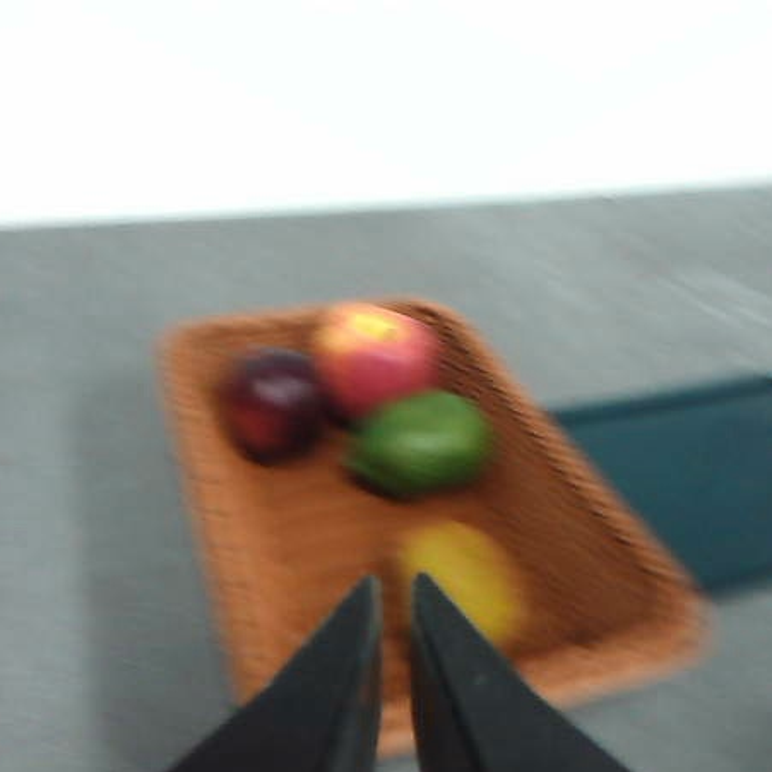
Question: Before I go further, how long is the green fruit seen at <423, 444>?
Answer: 8.3 cm

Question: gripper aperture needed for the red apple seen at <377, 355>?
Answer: 7.0 cm

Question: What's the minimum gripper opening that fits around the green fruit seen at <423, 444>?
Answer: 5.2 cm

